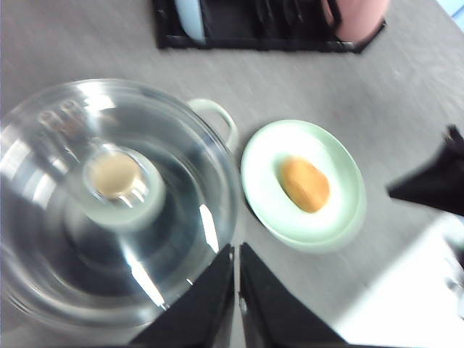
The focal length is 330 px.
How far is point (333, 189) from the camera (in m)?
0.553
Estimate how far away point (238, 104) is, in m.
0.566
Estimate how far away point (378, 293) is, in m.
0.513
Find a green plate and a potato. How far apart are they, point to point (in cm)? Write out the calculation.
Green plate: at (322, 231), depth ≈ 51.8 cm
Potato: at (305, 184), depth ≈ 49.4 cm
Gap across the image ≈ 8.1 cm
Depth gap = 51.8 - 49.4 = 2.4 cm
Total distance = sqrt(gap across the image^2 + depth gap^2) = sqrt(8.1^2 + 2.4^2) = 8.4 cm
